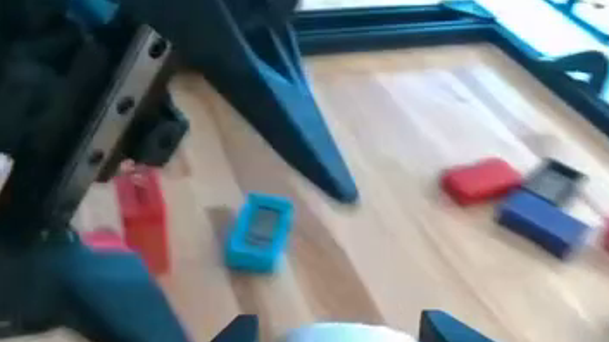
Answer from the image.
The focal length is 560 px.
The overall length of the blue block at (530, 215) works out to 6.3 centimeters.
